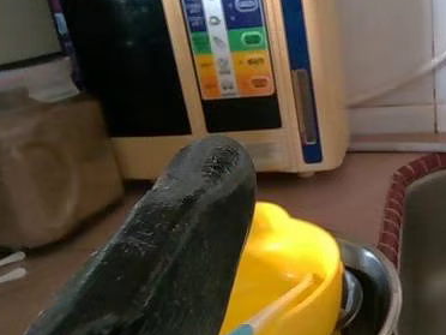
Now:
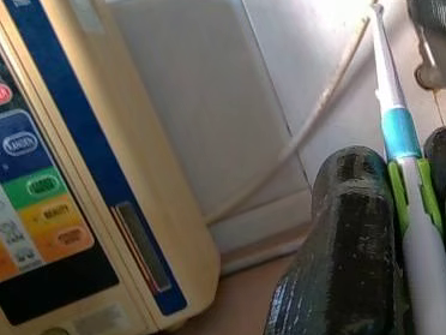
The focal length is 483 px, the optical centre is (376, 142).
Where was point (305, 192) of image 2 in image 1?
[429, 107]
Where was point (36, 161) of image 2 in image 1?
[253, 20]
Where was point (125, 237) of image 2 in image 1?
[295, 95]
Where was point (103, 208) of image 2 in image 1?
[287, 69]
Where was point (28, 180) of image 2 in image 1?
[244, 32]
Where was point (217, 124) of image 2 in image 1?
[377, 27]
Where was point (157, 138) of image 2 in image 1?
[333, 26]
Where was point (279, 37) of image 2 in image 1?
out of view
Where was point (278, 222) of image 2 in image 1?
[400, 124]
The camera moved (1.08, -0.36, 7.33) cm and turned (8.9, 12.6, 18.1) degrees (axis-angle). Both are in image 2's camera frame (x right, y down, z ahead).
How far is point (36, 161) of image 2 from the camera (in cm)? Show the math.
Same point in image 1: (253, 20)
Lens distortion: small
With the camera's turn undone = (253, 20) rotated by (-8.9, -12.6, -18.1) degrees = (113, 153)
Parallax in x = 113 − 36 = 77 px
Pixels from centre = 113 − 376 = -263 px
Depth = (focal length × move right − pixels from centre × move ahead) ÷ parallax = (483 × 1.08 − (-263) × 7.33) ÷ 77 = (521.64 − (-1927.79)) ÷ 77 = 2449.43 ÷ 77 = 31.8 cm
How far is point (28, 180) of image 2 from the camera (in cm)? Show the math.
Same point in image 1: (244, 32)
Lens distortion: small
With the camera's turn undone = (244, 32) rotated by (-8.9, -12.6, -18.1) degrees = (107, 168)
Parallax in x = 107 − 28 = 79 px
Pixels from centre = 107 − 376 = -269 px
Depth = (focal length × move right − pixels from centre × move ahead) ÷ parallax = (483 × 1.08 − (-269) × 7.33) ÷ 79 = (521.64 − (-1971.77)) ÷ 79 = 2493.41 ÷ 79 = 31.6 cm
